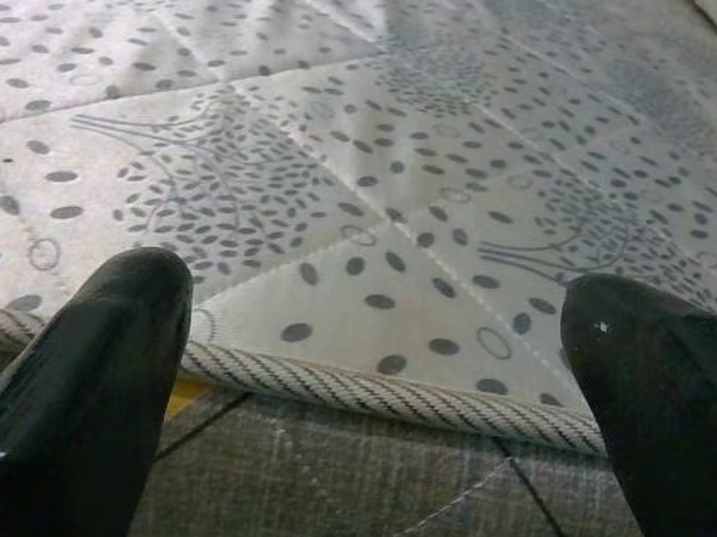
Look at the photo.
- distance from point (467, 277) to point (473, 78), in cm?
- 15.3 cm
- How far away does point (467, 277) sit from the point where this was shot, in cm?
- 19.1 cm
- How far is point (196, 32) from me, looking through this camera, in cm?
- 27.2 cm
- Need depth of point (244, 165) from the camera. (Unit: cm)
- 20.6 cm
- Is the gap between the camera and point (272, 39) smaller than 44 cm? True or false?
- true
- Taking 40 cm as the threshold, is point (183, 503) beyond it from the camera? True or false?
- false
